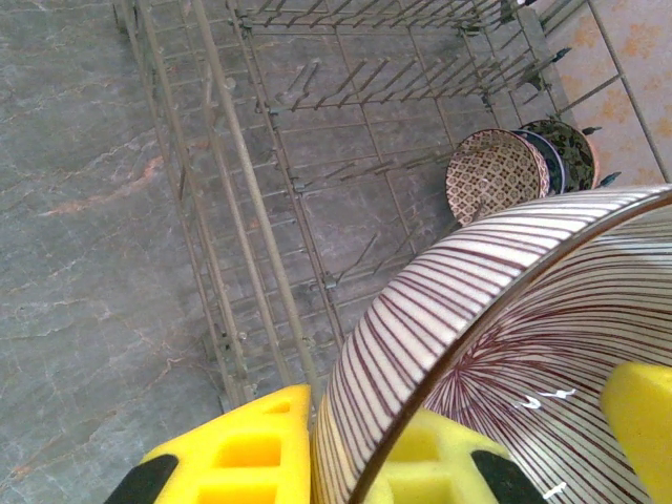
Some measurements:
Q1. Tell me if the rack at (263, 210) is nearer to the camera than 3.9in. Format: JSON
A1. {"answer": false}

Q2. Pixel (557, 71) or pixel (473, 211): which one is nearer the camera? Format: JSON
A2. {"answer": "pixel (473, 211)"}

Q3. Say the depth of pixel (589, 344). Use inches. Format: JSON
A3. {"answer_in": 4.5}

Q4. depth of pixel (174, 462)
Use inches. Format: JSON
A4. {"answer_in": 2.4}

Q5. Check whether the distance from the camera to pixel (575, 159) is below 10in. Format: JSON
A5. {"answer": false}

Q6. For the log: distance between the rack at (263, 210) and pixel (557, 71)? Use inches. Format: JSON
A6. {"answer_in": 28.7}

